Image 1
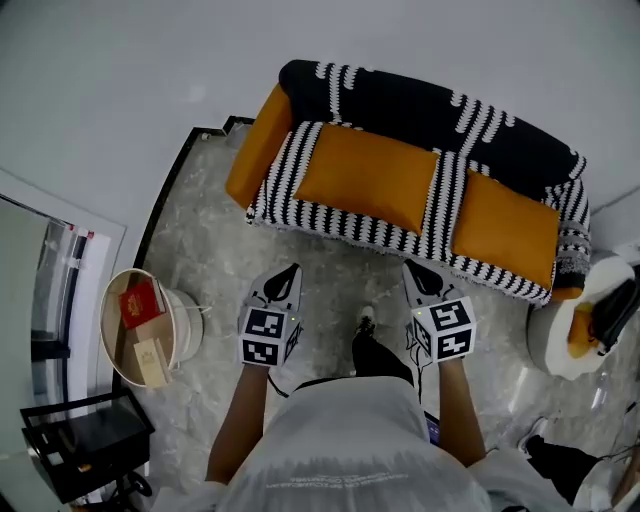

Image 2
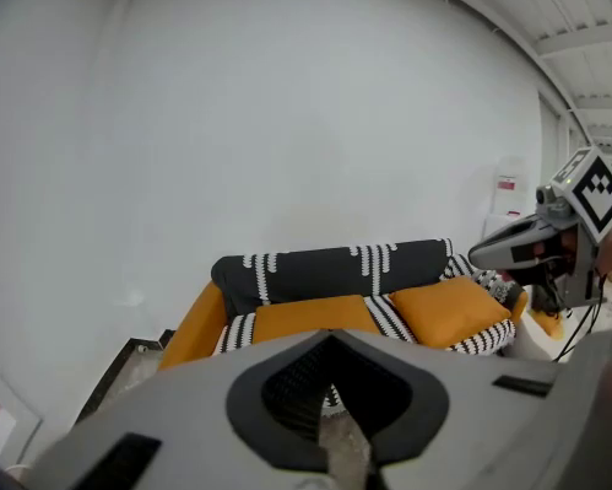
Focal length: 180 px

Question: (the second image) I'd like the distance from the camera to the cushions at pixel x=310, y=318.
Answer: Approx. 72.4 centimetres.

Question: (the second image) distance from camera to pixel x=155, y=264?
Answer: Approx. 90.9 centimetres.

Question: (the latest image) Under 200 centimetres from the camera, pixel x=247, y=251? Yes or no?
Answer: Yes.

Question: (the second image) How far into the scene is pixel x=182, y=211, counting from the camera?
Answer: Approx. 84.8 centimetres.

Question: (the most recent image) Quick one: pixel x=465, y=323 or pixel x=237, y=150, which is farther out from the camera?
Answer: Pixel x=237, y=150.

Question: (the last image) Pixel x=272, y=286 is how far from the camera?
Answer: Approx. 93.9 centimetres.

